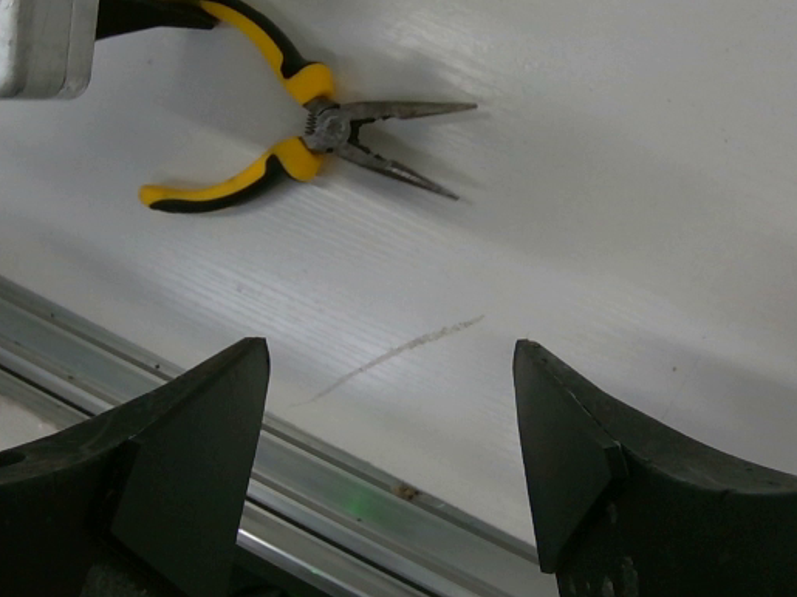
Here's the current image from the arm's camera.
Input: Tell me the sideways distance I'd have to cover to line up with the yellow-handled pliers. [cm] Number only. Positive means right.
Output: -2.7
Input: How much more must the gripper move forward for its fingers to be level with the yellow-handled pliers (cm)? Number only.
Output: 12.4
